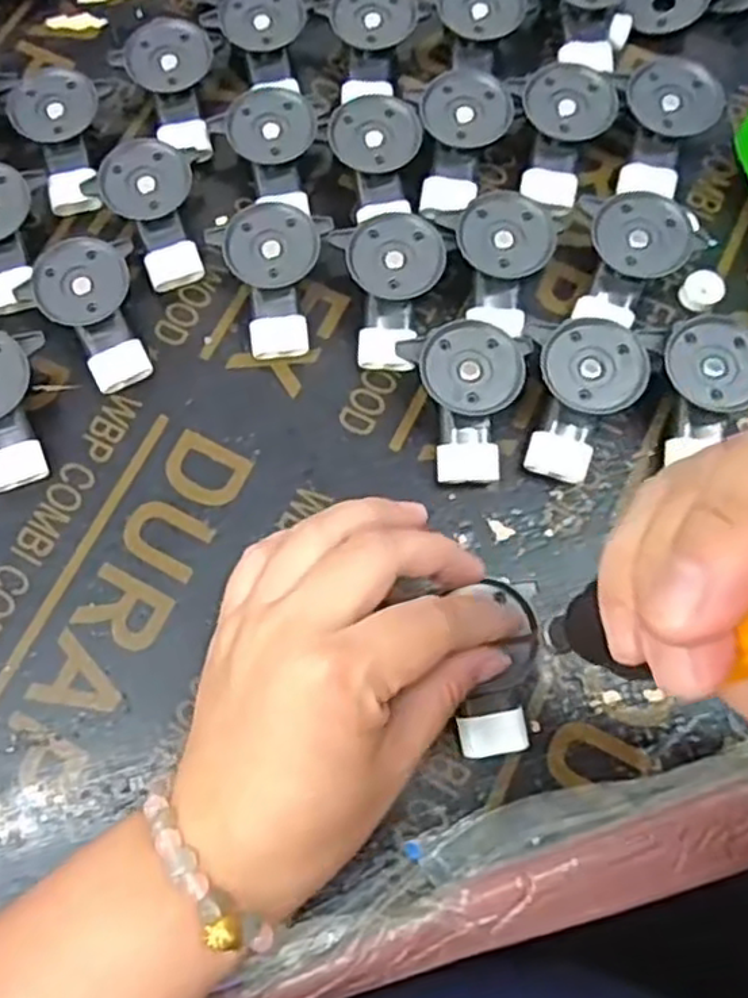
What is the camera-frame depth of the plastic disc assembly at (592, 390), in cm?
34.8
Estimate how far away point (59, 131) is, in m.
0.387
